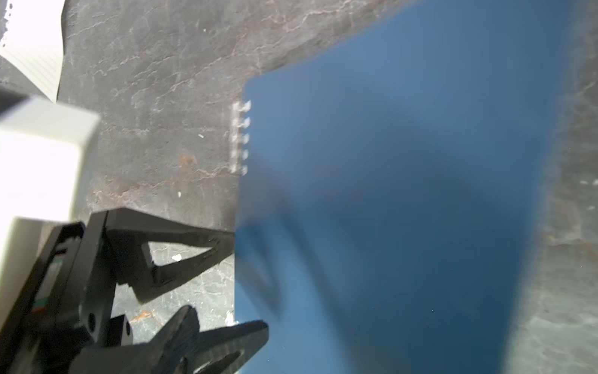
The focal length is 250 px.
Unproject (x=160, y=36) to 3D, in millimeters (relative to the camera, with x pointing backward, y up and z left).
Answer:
(-193, 115, 113)

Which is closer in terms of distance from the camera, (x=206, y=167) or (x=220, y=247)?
(x=220, y=247)

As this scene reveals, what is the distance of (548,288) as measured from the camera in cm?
12.0

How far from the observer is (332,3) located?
13.8 cm

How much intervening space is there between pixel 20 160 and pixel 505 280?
7.37 inches

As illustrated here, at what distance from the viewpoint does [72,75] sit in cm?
25.5

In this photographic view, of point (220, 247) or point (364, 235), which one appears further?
point (220, 247)

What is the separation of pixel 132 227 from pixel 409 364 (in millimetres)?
146

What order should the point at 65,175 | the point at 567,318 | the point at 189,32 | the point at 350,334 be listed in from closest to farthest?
the point at 65,175, the point at 567,318, the point at 350,334, the point at 189,32

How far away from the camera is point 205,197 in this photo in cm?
19.6

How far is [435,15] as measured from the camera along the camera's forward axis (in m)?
0.12

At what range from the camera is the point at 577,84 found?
0.11 m

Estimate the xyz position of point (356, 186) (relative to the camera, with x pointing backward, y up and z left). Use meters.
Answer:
(-0.144, 0.001, -0.032)

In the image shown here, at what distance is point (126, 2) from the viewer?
0.671 feet

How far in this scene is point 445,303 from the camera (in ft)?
0.44

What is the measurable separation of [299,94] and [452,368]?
159mm

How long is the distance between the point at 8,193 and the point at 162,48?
17.0 cm

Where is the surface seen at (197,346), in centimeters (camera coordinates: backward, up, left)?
(-9.7, -5.6, 3.9)

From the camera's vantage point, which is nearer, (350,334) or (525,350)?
(525,350)

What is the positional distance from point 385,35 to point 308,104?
2.01 inches

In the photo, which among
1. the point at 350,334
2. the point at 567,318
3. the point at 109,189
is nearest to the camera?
the point at 567,318

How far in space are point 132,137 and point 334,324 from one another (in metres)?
0.22

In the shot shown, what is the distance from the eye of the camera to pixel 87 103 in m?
0.25
